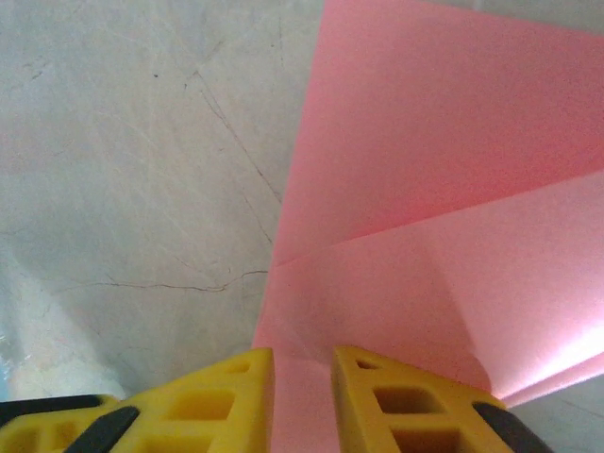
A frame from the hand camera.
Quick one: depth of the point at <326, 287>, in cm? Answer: 8.6
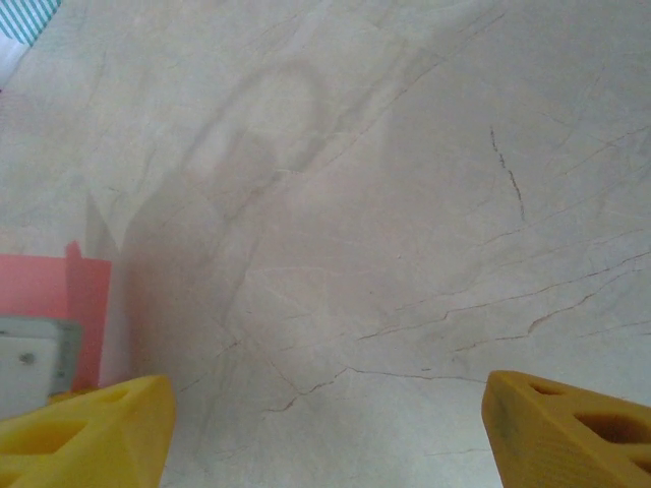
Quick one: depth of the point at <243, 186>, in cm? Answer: 26.4
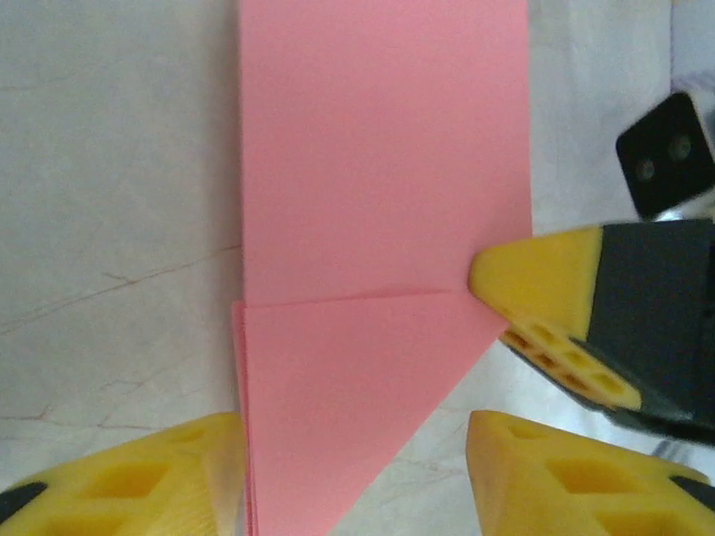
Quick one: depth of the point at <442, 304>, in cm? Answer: 14.2
